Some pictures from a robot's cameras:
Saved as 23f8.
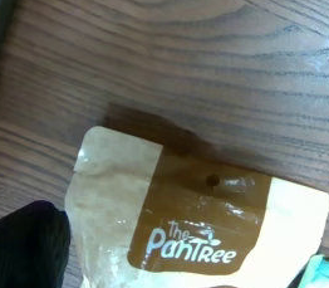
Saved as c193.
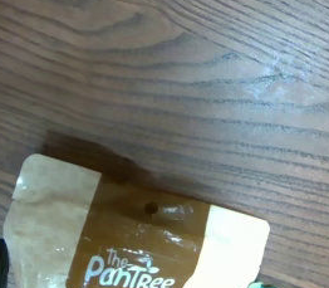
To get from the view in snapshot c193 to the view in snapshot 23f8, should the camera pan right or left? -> left
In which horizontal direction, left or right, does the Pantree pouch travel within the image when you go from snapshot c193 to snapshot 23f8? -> right
